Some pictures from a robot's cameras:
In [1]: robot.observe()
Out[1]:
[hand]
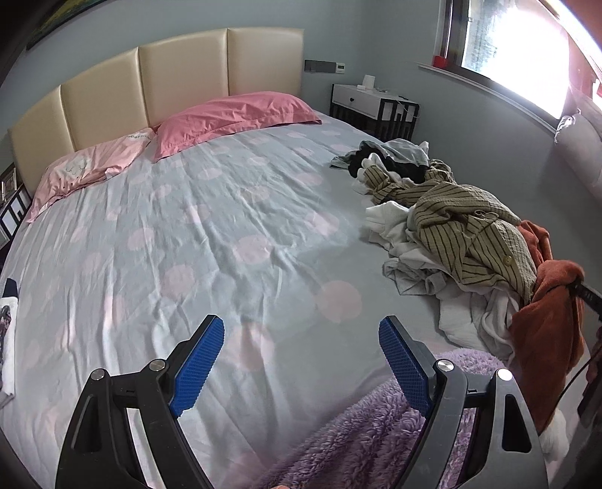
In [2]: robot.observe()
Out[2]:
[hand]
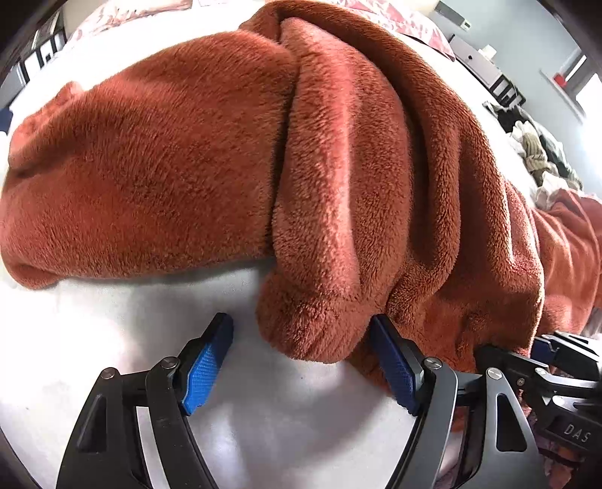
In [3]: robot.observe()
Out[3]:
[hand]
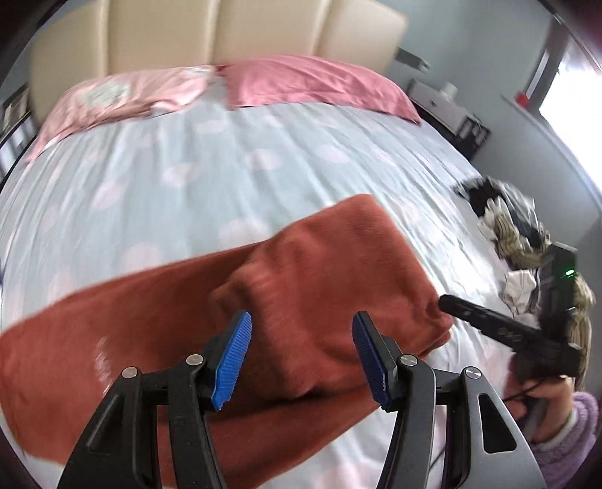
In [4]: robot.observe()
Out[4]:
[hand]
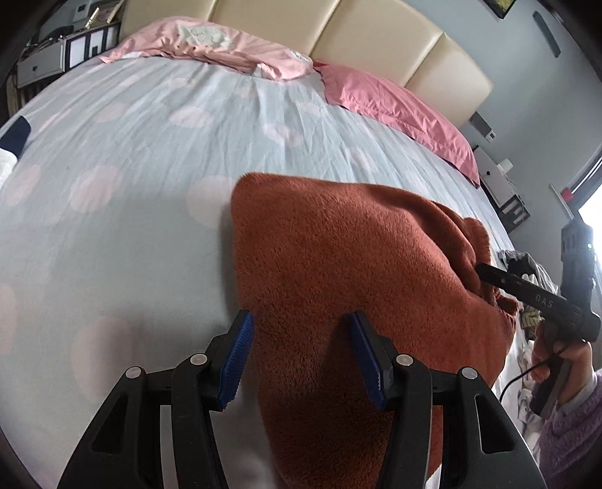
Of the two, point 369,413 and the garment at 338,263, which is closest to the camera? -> Point 369,413.
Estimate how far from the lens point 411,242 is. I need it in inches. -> 6.0 inches.
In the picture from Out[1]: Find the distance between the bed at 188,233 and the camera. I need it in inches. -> 17.1 inches.
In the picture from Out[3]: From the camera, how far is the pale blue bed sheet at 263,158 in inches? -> 15.5 inches.
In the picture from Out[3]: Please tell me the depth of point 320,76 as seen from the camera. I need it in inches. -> 22.9 inches.
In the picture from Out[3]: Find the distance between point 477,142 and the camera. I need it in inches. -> 40.4 inches.
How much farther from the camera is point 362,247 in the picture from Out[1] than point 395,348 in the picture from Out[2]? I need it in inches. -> 12.9 inches.
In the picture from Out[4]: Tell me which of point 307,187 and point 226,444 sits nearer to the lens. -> Point 226,444.
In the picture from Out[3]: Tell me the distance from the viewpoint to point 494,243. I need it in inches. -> 16.4 inches.
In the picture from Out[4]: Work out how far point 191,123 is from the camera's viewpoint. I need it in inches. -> 10.5 inches.
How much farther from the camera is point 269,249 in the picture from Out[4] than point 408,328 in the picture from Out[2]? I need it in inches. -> 1.2 inches.
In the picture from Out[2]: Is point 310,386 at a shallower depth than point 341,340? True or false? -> False.
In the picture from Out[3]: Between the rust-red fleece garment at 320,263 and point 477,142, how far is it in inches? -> 61.1 inches.
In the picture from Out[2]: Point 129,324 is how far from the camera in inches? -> 4.1 inches.
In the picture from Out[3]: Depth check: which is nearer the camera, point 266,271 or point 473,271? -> Point 266,271.
